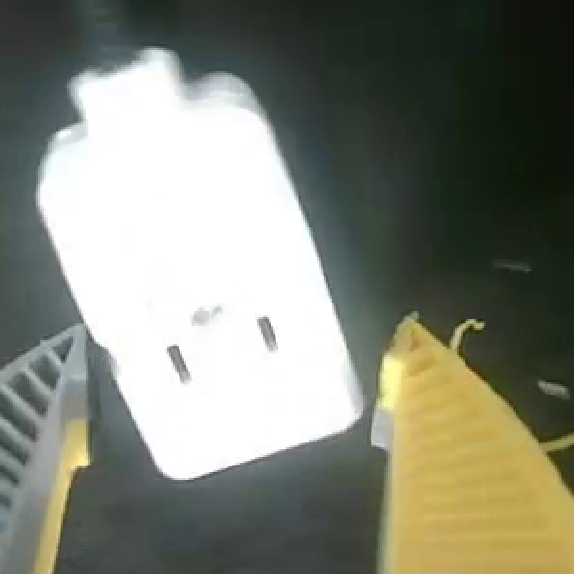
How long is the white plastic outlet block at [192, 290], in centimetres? 5.8
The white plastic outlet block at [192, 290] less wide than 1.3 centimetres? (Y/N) N
